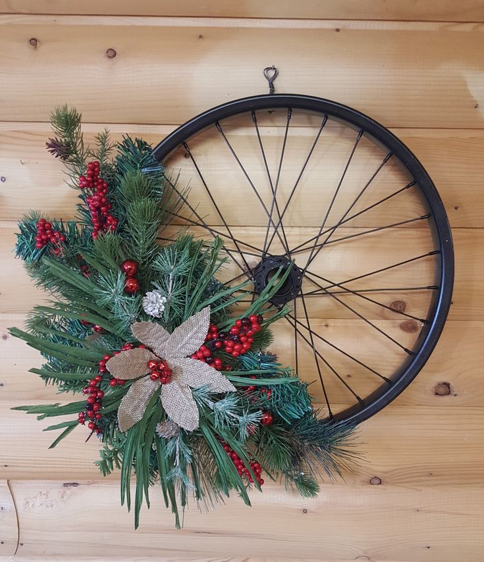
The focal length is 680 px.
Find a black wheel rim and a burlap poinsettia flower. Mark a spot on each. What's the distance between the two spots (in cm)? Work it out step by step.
Black wheel rim: pixel (419, 181), depth ≈ 86.3 cm
Burlap poinsettia flower: pixel (177, 364), depth ≈ 79.6 cm
Difference in the image plane ≈ 37.3 cm
Depth difference = 86.3 - 79.6 = 6.7 cm
Distance = √(difference in the image plane² + depth difference²) = √(37.3² + 6.7²) = 37.9 cm
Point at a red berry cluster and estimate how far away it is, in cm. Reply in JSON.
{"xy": [97, 200], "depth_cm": 81.9}
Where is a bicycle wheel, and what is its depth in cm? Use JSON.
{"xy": [328, 236], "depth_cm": 91.1}
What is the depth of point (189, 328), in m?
0.788
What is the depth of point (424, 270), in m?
0.922
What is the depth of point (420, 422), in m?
0.939
